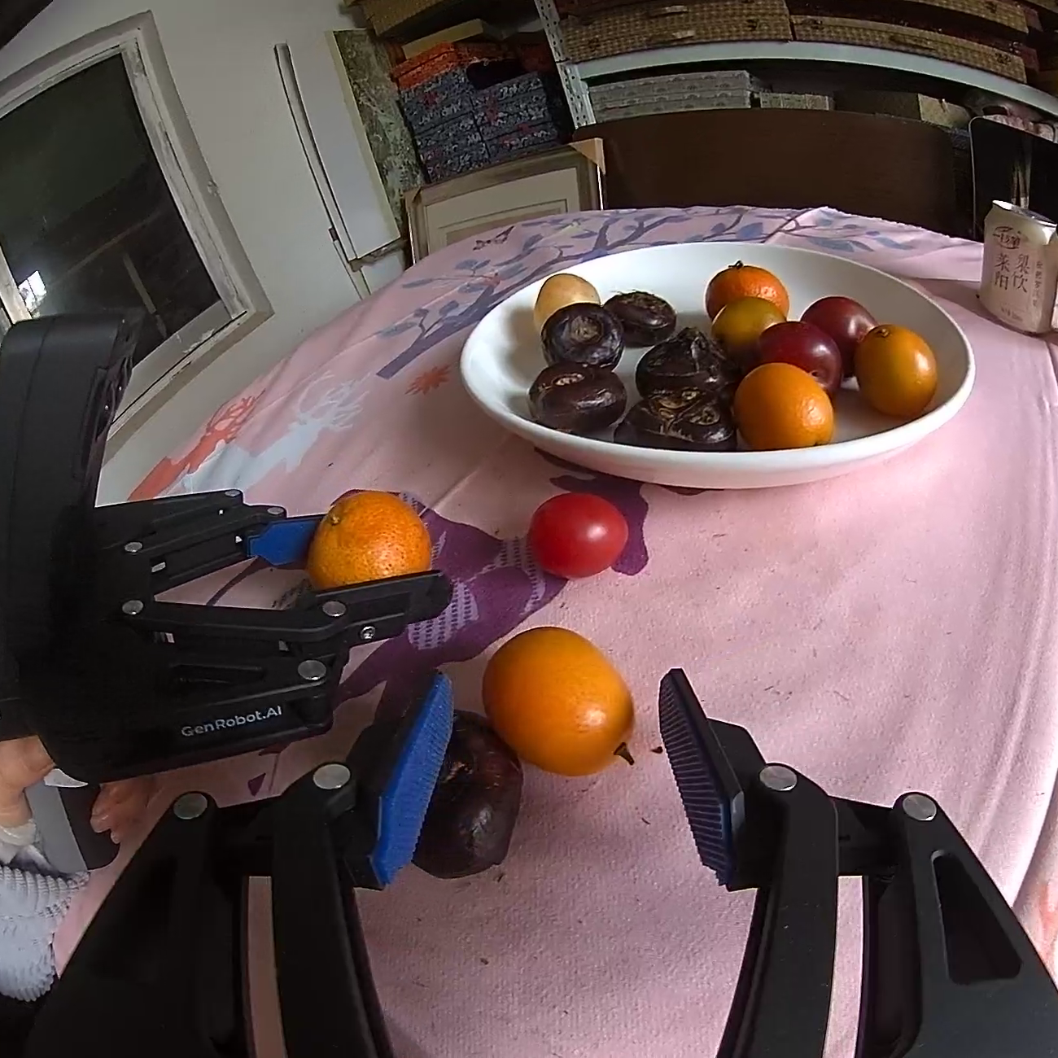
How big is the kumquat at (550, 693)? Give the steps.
Physical size ≈ 3.8 cm
Edge pixels: (507, 641), (609, 764)
Size in the image = √((609 − 507)² + (764 − 641)²) = 160 px
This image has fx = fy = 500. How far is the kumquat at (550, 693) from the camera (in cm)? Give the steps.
Depth = focal length × physical size ÷ size in the image = 500 × 3.8 ÷ 160 = 11.9 cm
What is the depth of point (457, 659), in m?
0.162
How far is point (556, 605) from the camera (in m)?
0.167
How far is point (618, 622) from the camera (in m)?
0.157
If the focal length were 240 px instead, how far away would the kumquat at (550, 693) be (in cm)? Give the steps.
Depth = focal length × physical size ÷ size in the image = 240 × 3.8 ÷ 160 = 5.7 cm
